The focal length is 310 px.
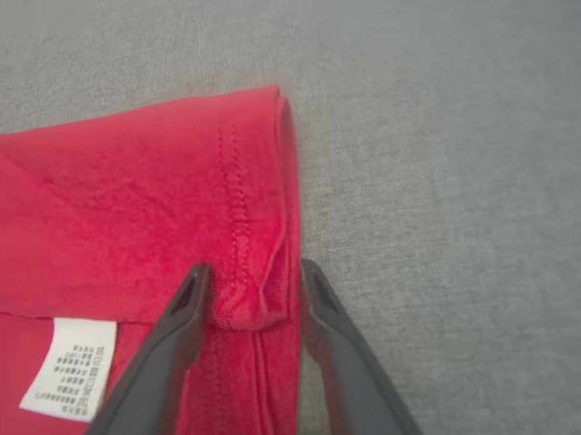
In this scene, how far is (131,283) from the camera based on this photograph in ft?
0.33

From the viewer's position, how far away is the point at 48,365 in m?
0.09

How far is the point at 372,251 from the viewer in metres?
0.10

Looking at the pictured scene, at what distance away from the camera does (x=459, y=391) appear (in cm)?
7.9

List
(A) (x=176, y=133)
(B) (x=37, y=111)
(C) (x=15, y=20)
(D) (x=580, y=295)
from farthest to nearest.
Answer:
(C) (x=15, y=20) → (B) (x=37, y=111) → (A) (x=176, y=133) → (D) (x=580, y=295)

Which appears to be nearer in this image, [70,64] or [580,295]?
[580,295]

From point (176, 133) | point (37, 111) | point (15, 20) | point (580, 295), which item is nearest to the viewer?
point (580, 295)

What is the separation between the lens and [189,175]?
10.3 cm

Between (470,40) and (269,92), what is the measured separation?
0.08 metres

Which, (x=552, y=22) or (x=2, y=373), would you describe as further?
(x=552, y=22)

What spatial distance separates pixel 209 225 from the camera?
10.3cm

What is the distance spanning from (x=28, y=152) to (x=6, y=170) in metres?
0.01

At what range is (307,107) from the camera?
119 mm

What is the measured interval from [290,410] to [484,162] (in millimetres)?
94

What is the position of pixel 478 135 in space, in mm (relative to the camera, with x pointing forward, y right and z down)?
(107, 59, -25)

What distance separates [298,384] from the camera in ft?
0.28

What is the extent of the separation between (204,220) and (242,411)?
61 millimetres

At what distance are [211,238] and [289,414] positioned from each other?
0.191ft

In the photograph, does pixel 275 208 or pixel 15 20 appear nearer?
pixel 275 208

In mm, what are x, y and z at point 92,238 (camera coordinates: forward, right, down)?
(107, -75, 7)

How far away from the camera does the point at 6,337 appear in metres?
0.10

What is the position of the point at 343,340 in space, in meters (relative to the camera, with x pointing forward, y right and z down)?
(0.075, 0.013, 0.030)
